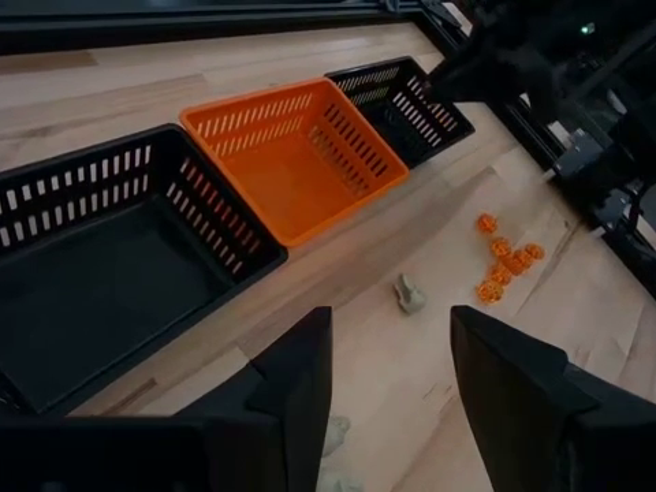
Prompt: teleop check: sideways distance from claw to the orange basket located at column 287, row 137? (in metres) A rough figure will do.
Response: Looks like 0.07 metres to the left.

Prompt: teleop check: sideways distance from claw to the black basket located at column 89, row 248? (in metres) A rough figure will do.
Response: Looks like 0.17 metres to the left.

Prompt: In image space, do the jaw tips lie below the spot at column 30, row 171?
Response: Yes.

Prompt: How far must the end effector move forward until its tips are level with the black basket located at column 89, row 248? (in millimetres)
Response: I'd say 152 millimetres.

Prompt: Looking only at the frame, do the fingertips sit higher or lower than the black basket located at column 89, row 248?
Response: In the frame, the fingertips appear lower than the black basket located at column 89, row 248.

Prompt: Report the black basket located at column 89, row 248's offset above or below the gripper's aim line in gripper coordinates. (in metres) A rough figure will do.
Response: Move the gripper 0.03 metres down.

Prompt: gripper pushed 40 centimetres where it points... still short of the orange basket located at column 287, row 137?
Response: No.

